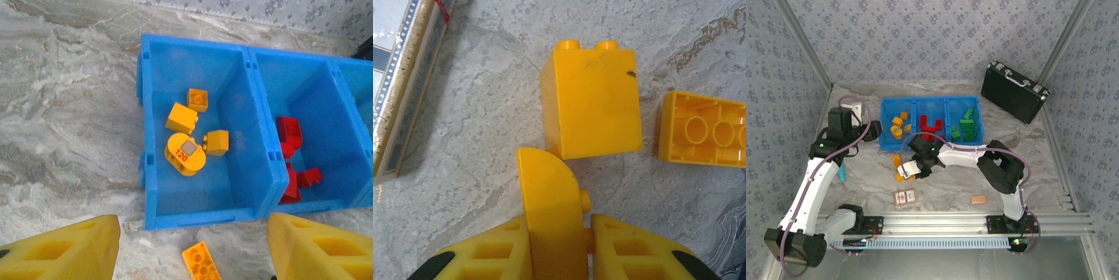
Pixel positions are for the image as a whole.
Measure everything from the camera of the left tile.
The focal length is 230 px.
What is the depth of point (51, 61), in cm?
37.4
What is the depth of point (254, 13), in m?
0.545
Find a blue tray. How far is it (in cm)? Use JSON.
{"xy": [203, 219], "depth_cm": 28.0}
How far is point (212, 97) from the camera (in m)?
0.415
